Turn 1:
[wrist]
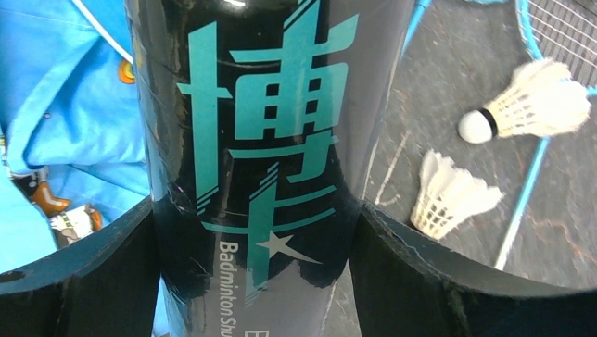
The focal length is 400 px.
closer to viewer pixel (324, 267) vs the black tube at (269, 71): The black tube at (269, 71).
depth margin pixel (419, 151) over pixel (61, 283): 282 millimeters.
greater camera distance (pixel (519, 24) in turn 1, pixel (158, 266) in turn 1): Pixel (519, 24) in turn 1.
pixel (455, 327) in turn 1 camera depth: 66 millimeters.
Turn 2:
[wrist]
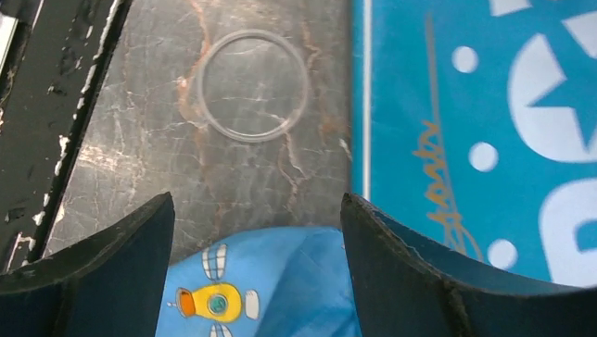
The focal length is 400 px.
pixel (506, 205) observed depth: 271 millimeters.
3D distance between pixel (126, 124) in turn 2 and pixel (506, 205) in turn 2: 245 millimeters.
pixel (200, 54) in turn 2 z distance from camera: 232 millimeters.
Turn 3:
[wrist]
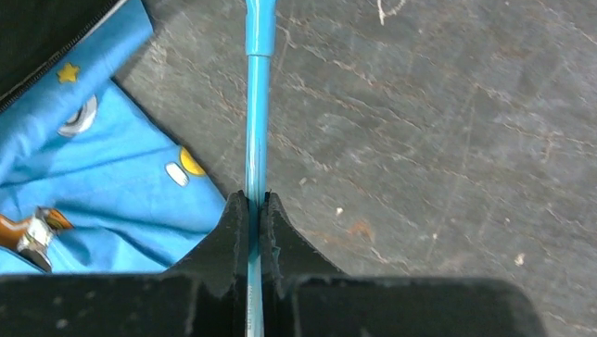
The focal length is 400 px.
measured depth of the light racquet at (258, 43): 121 millimeters.
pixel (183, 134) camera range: 242 millimeters.
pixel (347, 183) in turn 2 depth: 262 millimeters.
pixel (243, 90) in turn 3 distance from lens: 240 millimeters.
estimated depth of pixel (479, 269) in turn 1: 84 millimeters.
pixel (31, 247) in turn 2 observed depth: 230 millimeters.
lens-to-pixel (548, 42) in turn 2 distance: 259 millimeters.
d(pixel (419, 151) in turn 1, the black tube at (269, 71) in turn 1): 293 millimeters.
